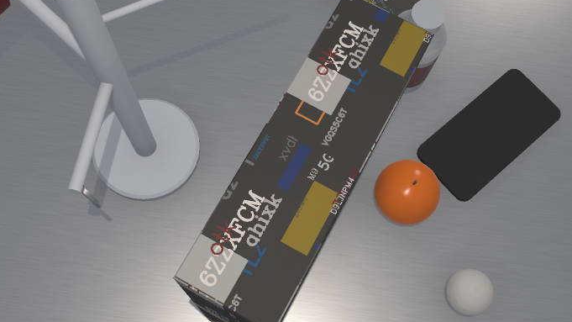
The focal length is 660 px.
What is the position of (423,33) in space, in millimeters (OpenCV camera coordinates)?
(82, -76, 391)

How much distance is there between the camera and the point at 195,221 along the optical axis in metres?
0.637

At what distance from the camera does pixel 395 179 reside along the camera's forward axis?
60.3 cm

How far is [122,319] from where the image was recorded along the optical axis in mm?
606

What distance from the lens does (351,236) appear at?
639 mm

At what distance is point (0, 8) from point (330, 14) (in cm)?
33.3

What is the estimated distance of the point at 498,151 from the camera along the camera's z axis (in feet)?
2.180

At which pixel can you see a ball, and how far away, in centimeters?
(469, 292), 58.6 centimeters

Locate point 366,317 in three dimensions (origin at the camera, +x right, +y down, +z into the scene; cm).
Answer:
(7.5, 14.6, 61.7)

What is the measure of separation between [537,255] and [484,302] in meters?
0.094

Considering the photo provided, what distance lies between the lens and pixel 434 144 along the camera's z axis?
664 millimetres

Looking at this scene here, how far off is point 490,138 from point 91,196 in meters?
0.402

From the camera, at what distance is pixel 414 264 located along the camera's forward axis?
24.95 inches

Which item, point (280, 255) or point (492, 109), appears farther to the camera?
point (492, 109)

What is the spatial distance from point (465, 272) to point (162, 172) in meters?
0.298

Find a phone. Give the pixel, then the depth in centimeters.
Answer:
(488,134), 66.9 centimeters

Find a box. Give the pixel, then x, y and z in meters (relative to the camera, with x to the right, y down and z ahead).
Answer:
(301, 171), at (0.008, 0.006, 0.361)

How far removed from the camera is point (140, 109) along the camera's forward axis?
55.5cm

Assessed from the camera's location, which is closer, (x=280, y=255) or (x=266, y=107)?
(x=280, y=255)
